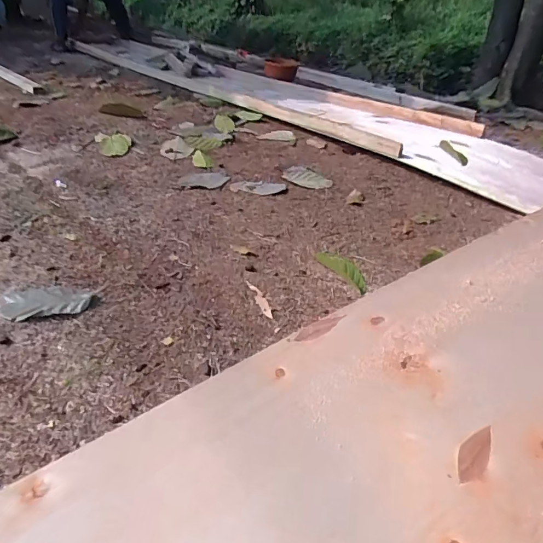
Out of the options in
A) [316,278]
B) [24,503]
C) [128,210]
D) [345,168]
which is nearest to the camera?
[24,503]

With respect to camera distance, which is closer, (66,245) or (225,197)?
(66,245)

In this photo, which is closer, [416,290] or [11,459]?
[11,459]

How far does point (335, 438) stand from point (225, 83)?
211.5cm

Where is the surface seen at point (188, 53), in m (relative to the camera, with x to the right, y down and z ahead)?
(-0.464, -1.209, 2.440)

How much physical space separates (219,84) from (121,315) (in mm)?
1758

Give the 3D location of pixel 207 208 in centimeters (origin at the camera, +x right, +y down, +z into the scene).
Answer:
(-18.9, -18.4, 129.2)

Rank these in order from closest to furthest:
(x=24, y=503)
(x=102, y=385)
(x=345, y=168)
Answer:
(x=24, y=503) → (x=102, y=385) → (x=345, y=168)

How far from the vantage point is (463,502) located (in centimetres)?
57.1

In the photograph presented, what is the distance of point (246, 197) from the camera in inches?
54.27

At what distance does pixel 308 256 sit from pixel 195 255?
11.24 inches

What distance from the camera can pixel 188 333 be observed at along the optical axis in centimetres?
87.4

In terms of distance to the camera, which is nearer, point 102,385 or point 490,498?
point 490,498

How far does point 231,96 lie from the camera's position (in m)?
2.16

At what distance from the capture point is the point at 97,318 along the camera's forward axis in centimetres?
87.9

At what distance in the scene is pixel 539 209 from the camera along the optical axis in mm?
1356

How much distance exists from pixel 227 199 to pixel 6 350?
0.76m

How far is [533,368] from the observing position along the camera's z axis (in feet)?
2.53

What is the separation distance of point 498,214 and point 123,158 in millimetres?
1252

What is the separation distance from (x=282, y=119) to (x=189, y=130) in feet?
1.45

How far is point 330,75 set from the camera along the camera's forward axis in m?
2.67

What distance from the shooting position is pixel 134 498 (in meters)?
0.54

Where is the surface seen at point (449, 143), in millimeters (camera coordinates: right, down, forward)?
(683, -493, 1688)
